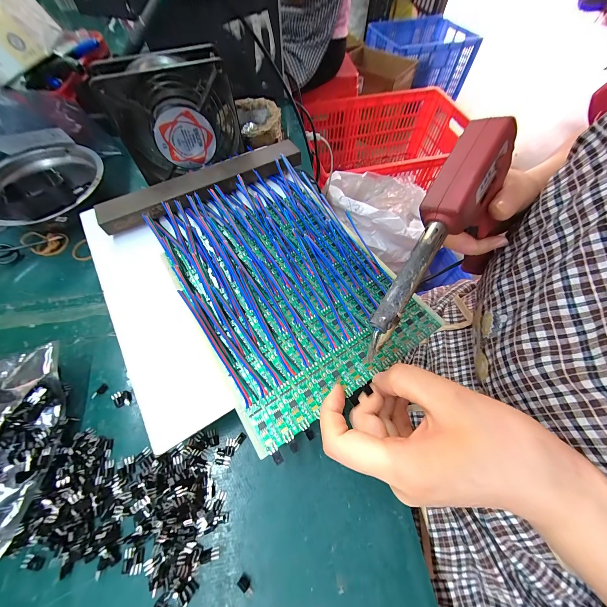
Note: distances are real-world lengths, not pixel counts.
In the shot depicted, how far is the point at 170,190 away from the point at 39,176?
0.197 m

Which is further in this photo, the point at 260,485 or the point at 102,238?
the point at 102,238

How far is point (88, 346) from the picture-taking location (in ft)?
0.759

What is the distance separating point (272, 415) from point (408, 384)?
0.089 m

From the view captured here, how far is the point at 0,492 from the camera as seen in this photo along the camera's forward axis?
0.168 metres

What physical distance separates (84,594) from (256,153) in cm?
37.4

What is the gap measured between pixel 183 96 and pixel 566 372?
14.91 inches

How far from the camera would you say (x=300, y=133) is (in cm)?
39.0

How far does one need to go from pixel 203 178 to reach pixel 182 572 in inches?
12.11

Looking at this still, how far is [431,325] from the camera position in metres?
0.200

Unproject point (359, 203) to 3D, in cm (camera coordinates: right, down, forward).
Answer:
(14.0, -24.9, 63.9)

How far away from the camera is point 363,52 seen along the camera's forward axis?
5.542ft

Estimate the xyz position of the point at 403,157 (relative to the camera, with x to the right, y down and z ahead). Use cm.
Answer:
(54.3, -79.0, 139.2)

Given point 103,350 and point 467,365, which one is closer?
point 103,350

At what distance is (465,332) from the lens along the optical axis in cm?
29.7

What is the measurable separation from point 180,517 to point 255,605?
69 millimetres

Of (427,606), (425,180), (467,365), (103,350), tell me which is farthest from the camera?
(425,180)

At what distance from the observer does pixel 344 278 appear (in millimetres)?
224

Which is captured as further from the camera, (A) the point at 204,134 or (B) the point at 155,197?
(A) the point at 204,134

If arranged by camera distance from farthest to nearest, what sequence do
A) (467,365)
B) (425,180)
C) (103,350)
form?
1. (425,180)
2. (467,365)
3. (103,350)

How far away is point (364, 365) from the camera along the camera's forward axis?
18.5 centimetres

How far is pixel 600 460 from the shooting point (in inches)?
5.30

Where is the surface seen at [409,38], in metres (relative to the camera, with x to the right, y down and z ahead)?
(0.779, -1.942, 1.878)
